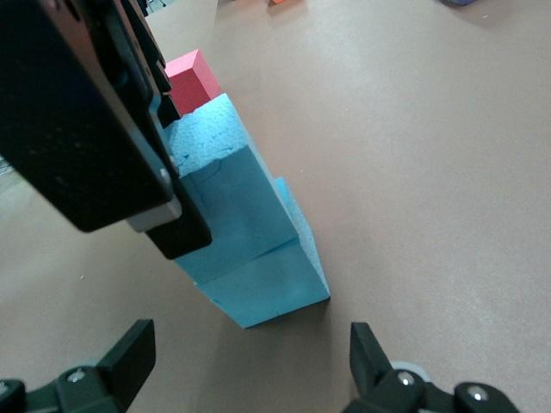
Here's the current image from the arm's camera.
With respect to the gripper tips, the lateral displacement of the blue block at column 228, row 182 is 1.0 centimetres to the left.
From the viewpoint of this photo, the blue block at column 228, row 182 is 13.7 centimetres away.
